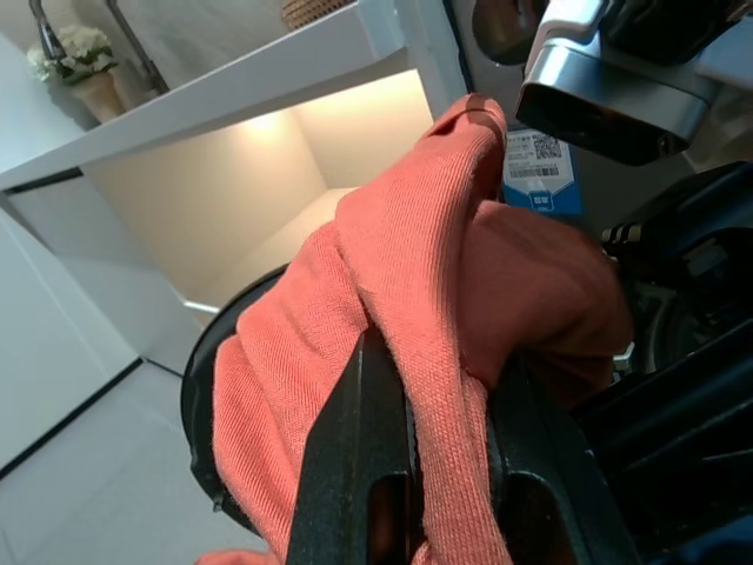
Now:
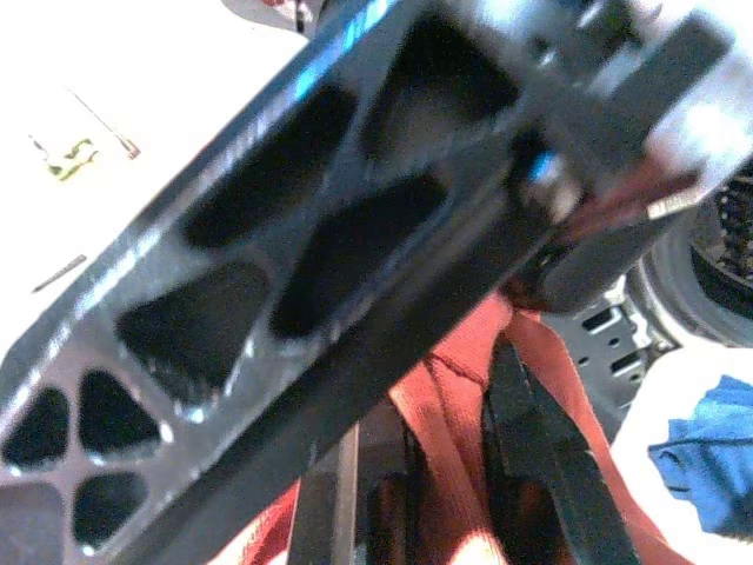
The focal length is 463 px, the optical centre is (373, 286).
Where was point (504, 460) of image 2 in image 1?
on the gripper
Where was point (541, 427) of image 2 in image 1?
on the gripper
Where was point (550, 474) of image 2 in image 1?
on the gripper
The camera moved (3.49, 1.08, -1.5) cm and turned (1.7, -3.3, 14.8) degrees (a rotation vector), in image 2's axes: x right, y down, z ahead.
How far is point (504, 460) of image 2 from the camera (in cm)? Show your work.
Match in image 1: it moves with the camera, so can't triangulate
Depth ≈ 7.0 cm
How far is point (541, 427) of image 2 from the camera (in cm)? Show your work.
Match in image 1: it moves with the camera, so can't triangulate
Depth ≈ 7.5 cm
